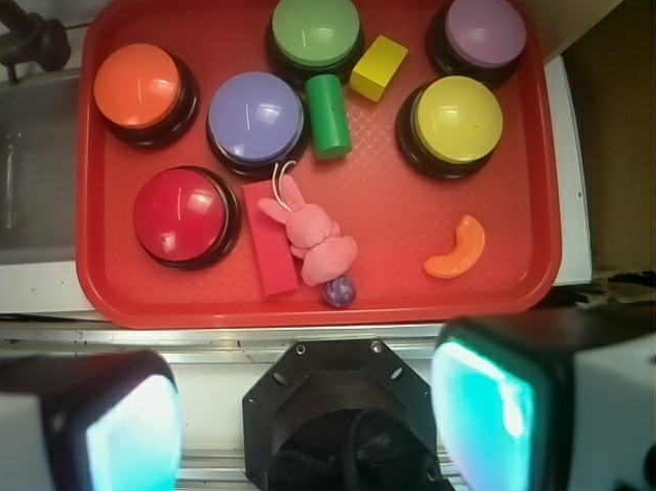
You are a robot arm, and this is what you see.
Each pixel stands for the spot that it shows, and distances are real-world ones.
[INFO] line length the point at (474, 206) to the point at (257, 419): 25.1 cm
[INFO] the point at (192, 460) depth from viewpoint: 26.5 cm
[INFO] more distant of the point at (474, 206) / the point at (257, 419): The point at (474, 206)
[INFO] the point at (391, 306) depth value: 27.9 cm
